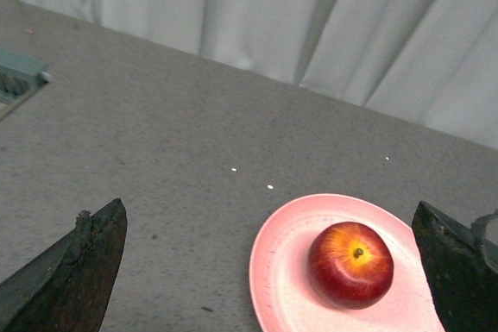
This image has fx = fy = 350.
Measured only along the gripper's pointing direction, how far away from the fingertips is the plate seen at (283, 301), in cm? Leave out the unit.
14.3
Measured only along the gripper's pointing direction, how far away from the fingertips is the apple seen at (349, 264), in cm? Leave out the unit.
13.9
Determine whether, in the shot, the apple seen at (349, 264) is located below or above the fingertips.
Below.
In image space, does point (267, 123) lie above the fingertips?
Yes.
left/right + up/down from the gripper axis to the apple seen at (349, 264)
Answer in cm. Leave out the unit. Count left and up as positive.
[-9.4, -17.9]
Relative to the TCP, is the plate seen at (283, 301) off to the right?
Yes.
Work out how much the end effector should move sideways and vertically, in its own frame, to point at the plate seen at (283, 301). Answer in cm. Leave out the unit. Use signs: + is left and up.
[-3.8, -23.6]
